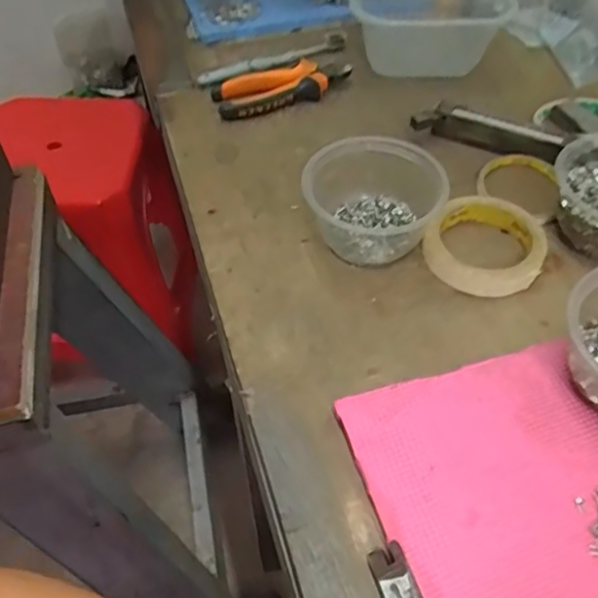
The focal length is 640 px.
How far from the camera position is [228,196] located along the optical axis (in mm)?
580

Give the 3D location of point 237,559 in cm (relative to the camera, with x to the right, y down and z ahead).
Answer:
(-9.7, 40.9, 100.5)

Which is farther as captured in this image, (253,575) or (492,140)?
(253,575)

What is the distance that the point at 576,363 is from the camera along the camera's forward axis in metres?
0.44

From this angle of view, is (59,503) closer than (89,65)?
Yes

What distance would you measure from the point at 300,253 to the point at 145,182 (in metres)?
0.51

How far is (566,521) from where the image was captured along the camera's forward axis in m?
0.39

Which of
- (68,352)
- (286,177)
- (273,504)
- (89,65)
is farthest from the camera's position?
(89,65)

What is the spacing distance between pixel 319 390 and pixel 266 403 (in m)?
0.04

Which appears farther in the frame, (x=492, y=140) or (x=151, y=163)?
(x=151, y=163)

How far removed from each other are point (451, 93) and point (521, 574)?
19.33 inches

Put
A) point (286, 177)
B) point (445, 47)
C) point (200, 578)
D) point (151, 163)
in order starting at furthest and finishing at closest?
point (151, 163) > point (200, 578) > point (445, 47) > point (286, 177)

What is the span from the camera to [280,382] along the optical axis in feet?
1.53

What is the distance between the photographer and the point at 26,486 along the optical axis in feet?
1.92

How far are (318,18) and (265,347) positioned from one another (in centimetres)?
48.0

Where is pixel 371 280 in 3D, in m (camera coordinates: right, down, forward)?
(0.059, -0.016, 0.523)

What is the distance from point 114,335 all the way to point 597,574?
2.269ft

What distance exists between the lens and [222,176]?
60.2 cm

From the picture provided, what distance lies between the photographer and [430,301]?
513mm

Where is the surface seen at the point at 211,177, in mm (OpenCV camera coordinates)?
(-82, -114, 601)

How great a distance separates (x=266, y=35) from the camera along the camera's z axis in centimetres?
72.9

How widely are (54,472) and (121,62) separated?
1.17 metres

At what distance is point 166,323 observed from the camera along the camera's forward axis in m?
1.21
